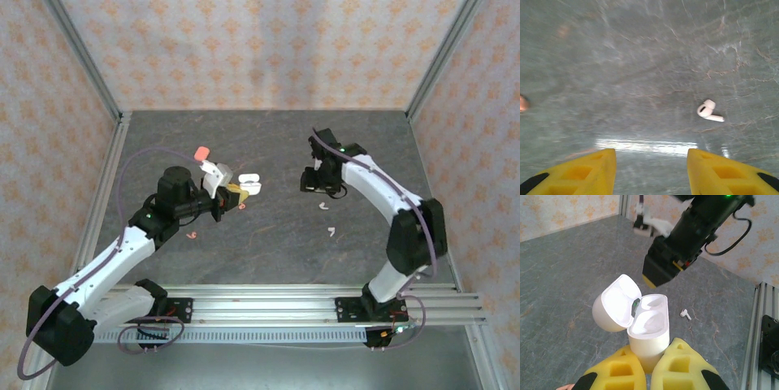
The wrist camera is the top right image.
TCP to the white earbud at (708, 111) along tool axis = 84 mm
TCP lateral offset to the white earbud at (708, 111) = right by 64 mm
